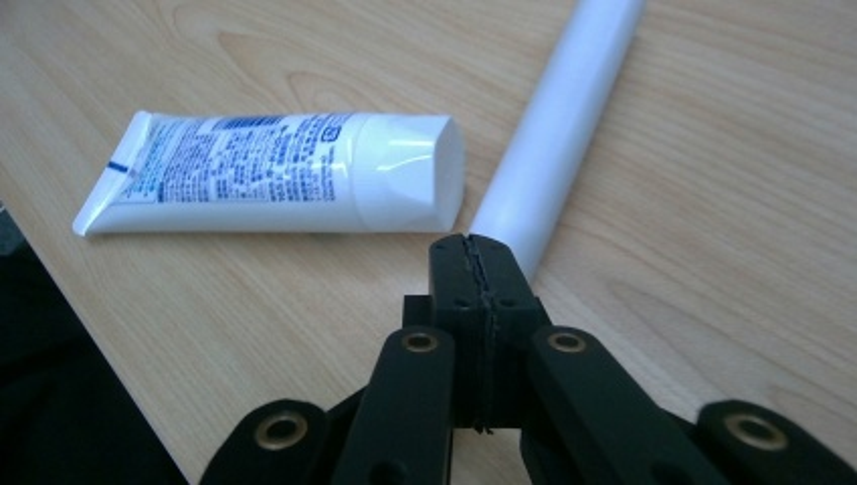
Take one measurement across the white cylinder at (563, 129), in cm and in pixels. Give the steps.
Actual span: about 2.3 cm
Opposite edges: (527, 113), (590, 141)
Span in pixels = sqrt((590 - 527)^2 + (141 - 113)^2) = 69 px
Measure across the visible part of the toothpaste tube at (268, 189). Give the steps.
Actual span: about 4.0 cm
Opposite edges: (268, 116), (269, 231)
Span in pixels = sqrt((269 - 268)^2 + (231 - 116)^2) = 115 px
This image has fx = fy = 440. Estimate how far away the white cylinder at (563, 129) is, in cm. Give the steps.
Distance from the camera = focal length * actual span / span in pixels = 440 * 2.3 / 69 = 14.7 cm
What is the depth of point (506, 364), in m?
0.08
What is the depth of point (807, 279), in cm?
13.1
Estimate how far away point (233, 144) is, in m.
0.15
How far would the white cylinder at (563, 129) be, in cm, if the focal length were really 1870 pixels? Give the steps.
Distance from the camera = focal length * actual span / span in pixels = 1870 * 2.3 / 69 = 62.3 cm
